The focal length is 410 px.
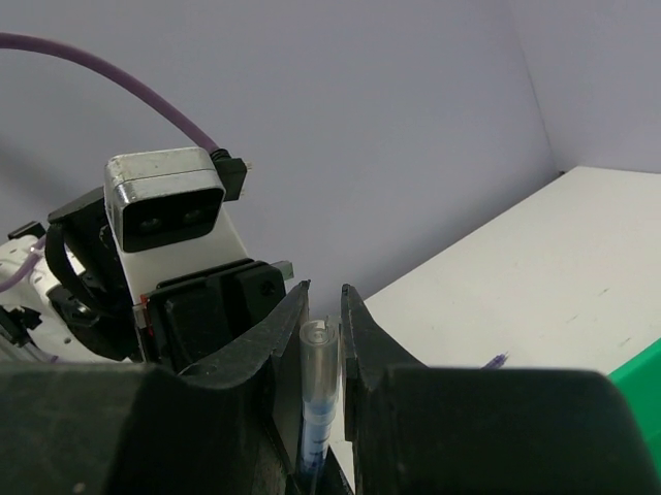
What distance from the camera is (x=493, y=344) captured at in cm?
49.1

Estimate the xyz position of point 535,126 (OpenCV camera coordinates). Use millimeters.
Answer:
(402, -243, 825)

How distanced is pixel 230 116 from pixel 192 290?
1.757 feet

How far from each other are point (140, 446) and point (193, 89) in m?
0.675

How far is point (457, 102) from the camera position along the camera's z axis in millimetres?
761

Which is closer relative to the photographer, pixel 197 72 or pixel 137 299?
pixel 137 299

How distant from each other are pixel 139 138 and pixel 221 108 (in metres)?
0.131

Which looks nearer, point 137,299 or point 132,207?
point 132,207

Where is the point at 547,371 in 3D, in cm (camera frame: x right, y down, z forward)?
(1.8, 1.1, 3.4)

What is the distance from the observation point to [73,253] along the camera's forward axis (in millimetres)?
220

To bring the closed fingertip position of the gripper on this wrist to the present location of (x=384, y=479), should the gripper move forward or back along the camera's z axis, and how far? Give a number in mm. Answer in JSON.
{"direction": "back", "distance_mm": 111}

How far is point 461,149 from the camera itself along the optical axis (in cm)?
78.8

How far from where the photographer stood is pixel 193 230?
0.181 m

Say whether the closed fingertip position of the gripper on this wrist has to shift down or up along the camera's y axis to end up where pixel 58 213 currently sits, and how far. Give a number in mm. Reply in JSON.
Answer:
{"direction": "up", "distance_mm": 35}

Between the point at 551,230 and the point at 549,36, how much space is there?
1.113 feet

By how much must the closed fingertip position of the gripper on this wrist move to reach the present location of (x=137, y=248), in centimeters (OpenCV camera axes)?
(-8.0, -1.8, 2.2)

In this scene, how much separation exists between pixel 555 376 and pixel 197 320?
158 millimetres

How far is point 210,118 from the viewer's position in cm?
64.0

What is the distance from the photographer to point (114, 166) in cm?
15.1

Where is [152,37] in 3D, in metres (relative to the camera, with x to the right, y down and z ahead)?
(-0.275, -0.304, 0.588)

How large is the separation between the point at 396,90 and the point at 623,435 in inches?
29.62

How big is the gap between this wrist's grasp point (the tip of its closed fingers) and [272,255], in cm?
59.1

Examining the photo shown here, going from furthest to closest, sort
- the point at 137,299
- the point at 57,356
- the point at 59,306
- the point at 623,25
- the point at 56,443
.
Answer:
the point at 623,25
the point at 57,356
the point at 59,306
the point at 137,299
the point at 56,443

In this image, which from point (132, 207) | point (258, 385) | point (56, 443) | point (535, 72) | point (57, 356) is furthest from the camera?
point (535, 72)

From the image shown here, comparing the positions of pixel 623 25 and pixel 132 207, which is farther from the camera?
pixel 623 25

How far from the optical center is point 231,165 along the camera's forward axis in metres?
0.182

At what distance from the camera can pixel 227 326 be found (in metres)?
0.176
